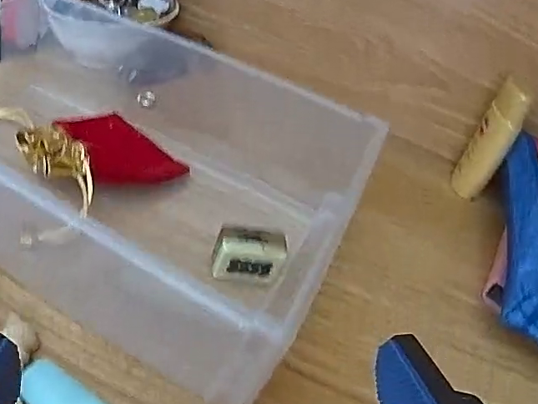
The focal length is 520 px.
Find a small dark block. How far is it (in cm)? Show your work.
Location: (248, 256)
Edges: (213, 251), (287, 258)
Span in the image = √((287 − 213)² + (258 − 251)²) = 74 px
Physical span ≈ 3.7 cm
Depth = focal length × physical span ÷ span in the image = 520 × 3.7 ÷ 74 = 26.0 cm
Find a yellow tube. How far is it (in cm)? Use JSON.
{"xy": [492, 138], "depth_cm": 33.0}
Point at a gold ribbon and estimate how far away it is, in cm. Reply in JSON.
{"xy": [54, 150], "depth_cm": 27.7}
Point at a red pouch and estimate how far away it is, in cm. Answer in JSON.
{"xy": [129, 150], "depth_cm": 31.9}
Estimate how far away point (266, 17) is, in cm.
40.2
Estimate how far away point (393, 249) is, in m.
0.32
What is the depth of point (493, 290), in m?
0.29
